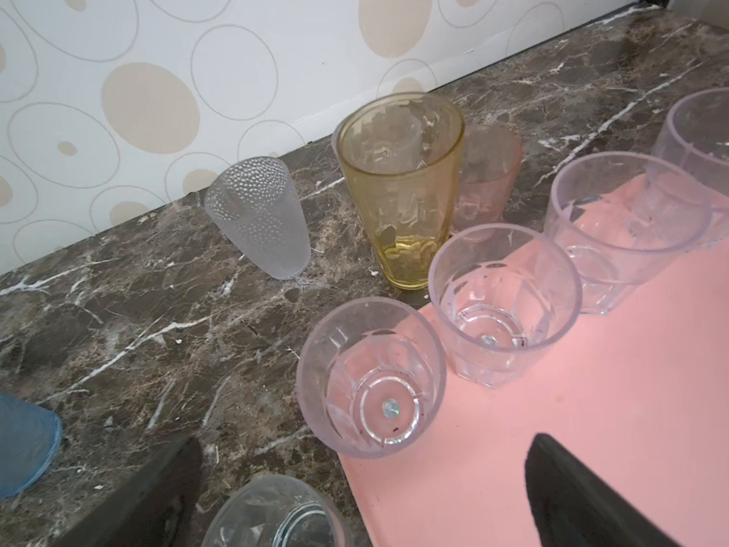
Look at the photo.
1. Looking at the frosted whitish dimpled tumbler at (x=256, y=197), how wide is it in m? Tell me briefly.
0.069 metres or so.
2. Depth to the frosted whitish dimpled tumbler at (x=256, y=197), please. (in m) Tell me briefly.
The depth is 0.311 metres.
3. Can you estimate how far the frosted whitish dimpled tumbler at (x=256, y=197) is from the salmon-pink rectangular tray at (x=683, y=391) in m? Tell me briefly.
I get 0.357 metres.
